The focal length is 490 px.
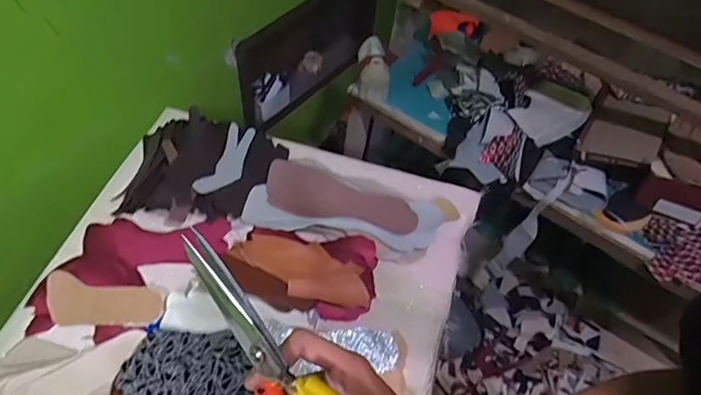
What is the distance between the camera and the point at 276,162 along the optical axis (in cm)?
82.6

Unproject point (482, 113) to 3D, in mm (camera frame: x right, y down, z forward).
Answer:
(292, -187, 1086)

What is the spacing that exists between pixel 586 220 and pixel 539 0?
474mm

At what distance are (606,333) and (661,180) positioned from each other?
790mm

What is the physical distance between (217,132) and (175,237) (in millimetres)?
194

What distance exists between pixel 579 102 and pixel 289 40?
0.855 metres

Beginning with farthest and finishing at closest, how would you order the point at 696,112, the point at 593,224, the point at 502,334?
1. the point at 502,334
2. the point at 593,224
3. the point at 696,112

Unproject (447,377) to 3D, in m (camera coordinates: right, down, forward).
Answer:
(0.285, 0.532, 1.439)

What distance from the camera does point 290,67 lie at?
1.592m

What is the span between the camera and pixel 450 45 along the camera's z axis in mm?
1219

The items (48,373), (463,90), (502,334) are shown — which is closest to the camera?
(48,373)

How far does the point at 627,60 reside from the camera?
1.036m

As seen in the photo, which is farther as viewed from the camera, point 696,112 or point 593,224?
point 593,224

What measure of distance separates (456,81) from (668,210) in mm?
527

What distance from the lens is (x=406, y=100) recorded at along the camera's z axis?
116.9 cm

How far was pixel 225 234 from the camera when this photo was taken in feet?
2.606

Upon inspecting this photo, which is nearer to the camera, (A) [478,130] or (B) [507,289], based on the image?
(A) [478,130]

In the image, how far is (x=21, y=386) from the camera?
613mm

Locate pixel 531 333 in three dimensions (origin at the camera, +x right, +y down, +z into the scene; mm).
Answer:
(557, 419, 1510)

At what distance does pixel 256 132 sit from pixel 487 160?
1.707 ft

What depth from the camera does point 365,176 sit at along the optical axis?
87.6 centimetres

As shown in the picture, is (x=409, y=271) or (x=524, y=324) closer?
(x=409, y=271)

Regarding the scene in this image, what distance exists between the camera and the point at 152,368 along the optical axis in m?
0.612
